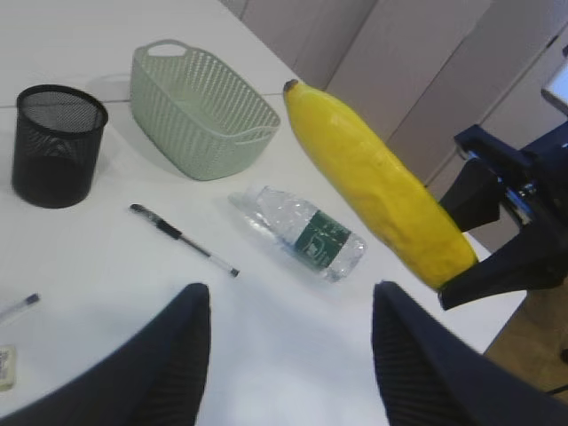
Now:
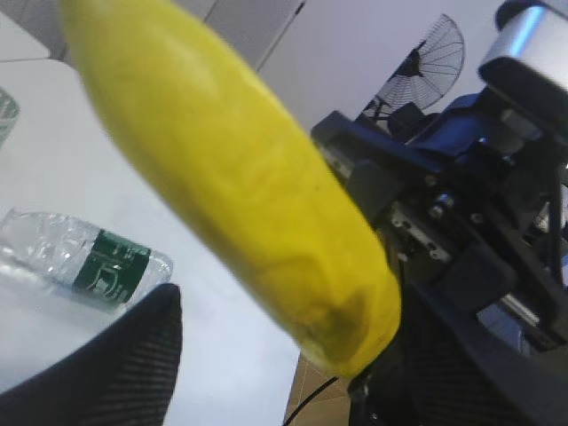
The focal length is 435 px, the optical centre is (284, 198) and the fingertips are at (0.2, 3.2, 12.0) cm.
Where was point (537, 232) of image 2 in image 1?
out of view
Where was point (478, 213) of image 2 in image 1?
[557, 198]
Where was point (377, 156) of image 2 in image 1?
[494, 154]
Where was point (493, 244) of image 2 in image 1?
[561, 220]
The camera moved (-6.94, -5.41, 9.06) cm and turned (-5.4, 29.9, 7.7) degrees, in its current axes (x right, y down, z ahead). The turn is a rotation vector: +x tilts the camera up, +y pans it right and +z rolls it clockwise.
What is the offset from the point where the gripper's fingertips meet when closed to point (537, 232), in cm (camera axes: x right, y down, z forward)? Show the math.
Match in image 1: out of view, so can't triangulate
Depth by eye ≈ 22.0 cm
Right of the camera ≈ 12.6 cm
Down from the camera ≈ 1.7 cm
From the fingertips = (right, down, depth) - fingertips = (12.6, 1.7, 22.0) - (0.2, 3.2, 12.0) = (12.4, -1.5, 10.0) cm
Between the fingers? no
